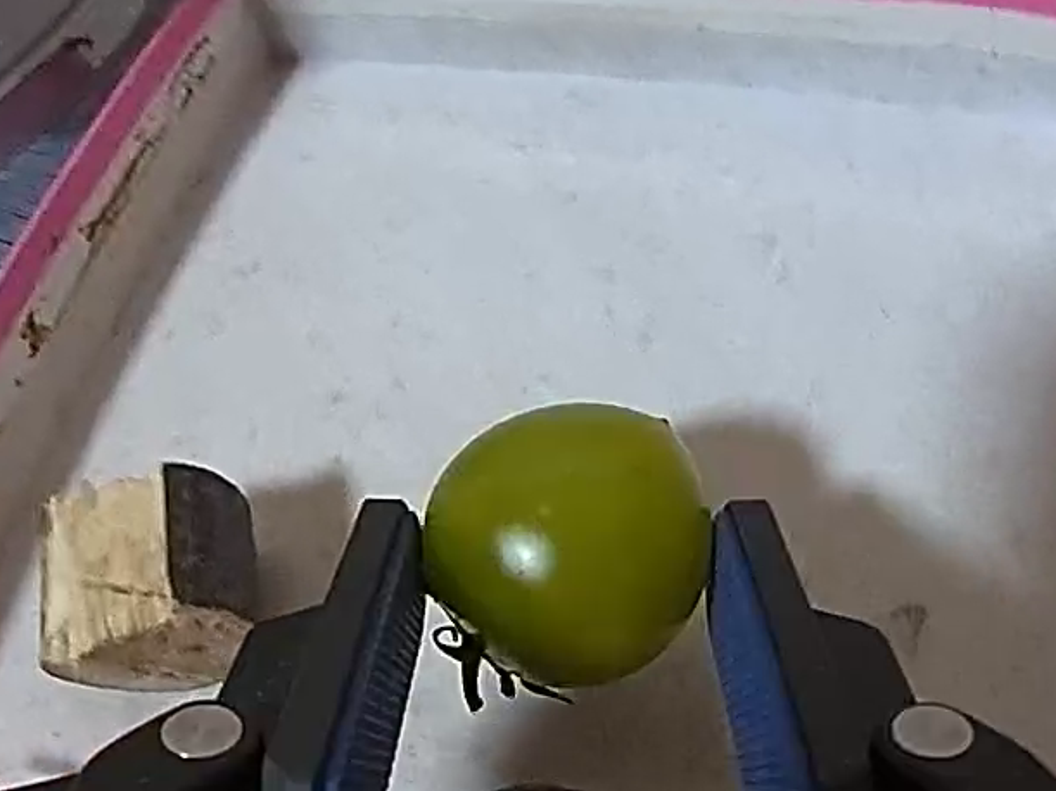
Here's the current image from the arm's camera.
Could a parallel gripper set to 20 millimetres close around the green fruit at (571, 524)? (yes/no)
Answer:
no
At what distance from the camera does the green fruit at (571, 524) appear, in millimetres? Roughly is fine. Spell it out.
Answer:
one hundred five millimetres
